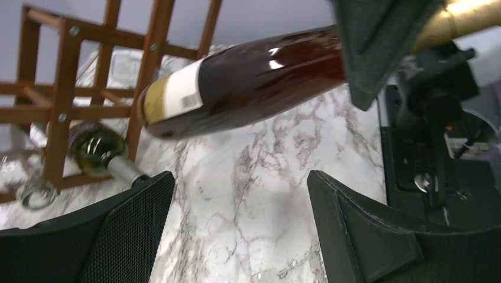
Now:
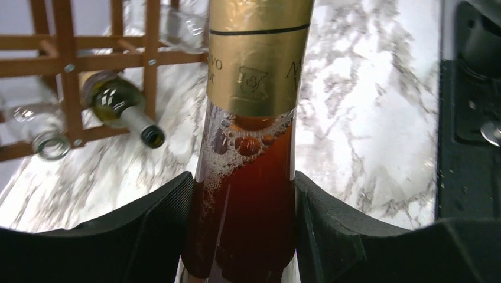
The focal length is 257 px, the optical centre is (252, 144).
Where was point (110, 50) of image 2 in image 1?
[89, 100]
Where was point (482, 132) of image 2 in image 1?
[415, 182]
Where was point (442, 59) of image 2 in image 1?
[381, 126]
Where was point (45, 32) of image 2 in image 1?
[30, 79]
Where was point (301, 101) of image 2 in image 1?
[275, 155]
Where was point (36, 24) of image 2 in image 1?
[20, 71]
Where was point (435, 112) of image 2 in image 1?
[381, 166]
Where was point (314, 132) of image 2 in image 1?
[288, 182]
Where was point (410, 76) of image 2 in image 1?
[360, 138]
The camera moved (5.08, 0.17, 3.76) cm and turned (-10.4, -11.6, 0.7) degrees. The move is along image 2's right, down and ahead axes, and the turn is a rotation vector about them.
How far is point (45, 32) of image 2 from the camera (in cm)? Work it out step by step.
Same point in image 1: (30, 79)
Lens distortion: small
Without the rotation = (30, 79) rotated by (10.4, 11.6, -0.7) degrees = (98, 42)
Parallax in x = 98 − 45 = 53 px
Pixels from centre = 98 − 252 = -154 px
Depth = (focal length × move right − pixels from centre × move ahead) / parallax = (257 × 5.08 − (-154) × 3.76) / 53 = (1305.56 − (-579.04)) / 53 = 1884.6 / 53 = 35.6 cm
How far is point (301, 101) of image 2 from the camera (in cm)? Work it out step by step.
Same point in image 1: (275, 155)
Lens distortion: small
Without the rotation = (275, 155) rotated by (10.4, 11.6, -0.7) degrees = (330, 107)
Parallax in x = 330 − 301 = 29 px
Pixels from centre = 330 − 252 = 78 px
Depth = (focal length × move right − pixels from centre × move ahead) / parallax = (257 × 5.08 − 78 × 3.76) / 29 = (1305.56 − 293.28) / 29 = 1012.28 / 29 = 34.9 cm
